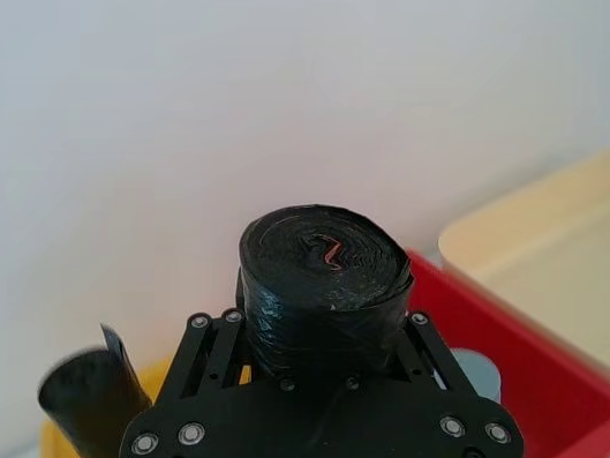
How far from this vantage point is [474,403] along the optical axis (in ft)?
0.374

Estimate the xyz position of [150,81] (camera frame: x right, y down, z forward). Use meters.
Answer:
(-0.115, -0.110, 0.339)

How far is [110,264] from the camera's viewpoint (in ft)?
1.197

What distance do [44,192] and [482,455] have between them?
32.6 centimetres

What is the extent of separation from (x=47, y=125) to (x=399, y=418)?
306 millimetres

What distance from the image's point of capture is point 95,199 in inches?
13.52

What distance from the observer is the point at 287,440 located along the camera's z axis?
103 millimetres

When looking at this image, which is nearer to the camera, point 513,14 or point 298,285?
point 298,285

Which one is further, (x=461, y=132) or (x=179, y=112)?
(x=461, y=132)

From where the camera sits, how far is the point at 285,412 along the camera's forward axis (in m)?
0.110

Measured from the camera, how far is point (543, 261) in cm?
51.5

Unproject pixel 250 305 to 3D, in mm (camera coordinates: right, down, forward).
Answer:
(-16, 22, 130)

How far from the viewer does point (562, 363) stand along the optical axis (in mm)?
286

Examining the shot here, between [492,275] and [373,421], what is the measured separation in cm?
44.0

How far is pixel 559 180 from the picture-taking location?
542 mm

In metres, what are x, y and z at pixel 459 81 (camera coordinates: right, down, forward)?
(0.171, -0.163, 0.504)

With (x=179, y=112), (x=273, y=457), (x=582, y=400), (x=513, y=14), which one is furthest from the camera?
(x=513, y=14)

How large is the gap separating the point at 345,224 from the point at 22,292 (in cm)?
29.8

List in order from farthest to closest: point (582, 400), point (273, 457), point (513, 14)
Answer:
point (513, 14) > point (582, 400) > point (273, 457)

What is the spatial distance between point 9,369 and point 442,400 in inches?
14.12

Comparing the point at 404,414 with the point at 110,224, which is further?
the point at 110,224

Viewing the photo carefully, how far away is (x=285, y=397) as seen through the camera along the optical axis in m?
0.115

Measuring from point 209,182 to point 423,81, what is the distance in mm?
252
